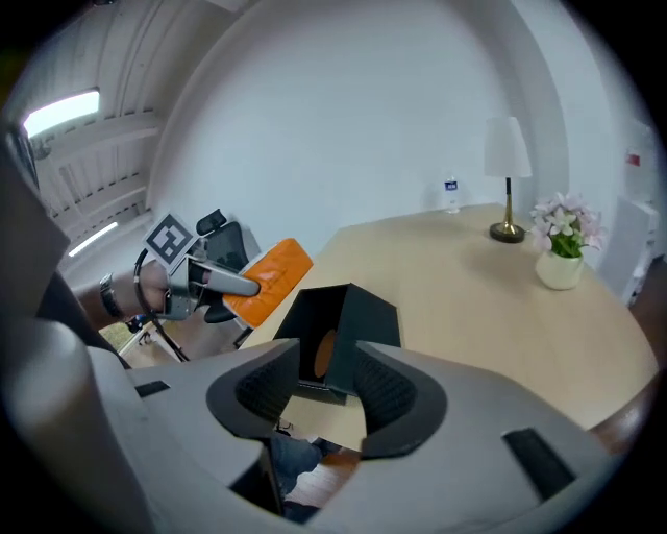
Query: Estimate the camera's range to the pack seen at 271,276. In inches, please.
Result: Somewhere near 8.6 in.
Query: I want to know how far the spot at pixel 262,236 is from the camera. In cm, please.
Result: I'd say 129.2 cm.
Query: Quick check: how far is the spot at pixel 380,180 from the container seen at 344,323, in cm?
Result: They're about 83.8 cm apart.
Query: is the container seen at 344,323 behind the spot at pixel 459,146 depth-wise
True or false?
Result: false
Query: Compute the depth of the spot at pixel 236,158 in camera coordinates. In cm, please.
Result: Somewhere near 96.5 cm.
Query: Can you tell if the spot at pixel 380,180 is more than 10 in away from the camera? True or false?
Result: true
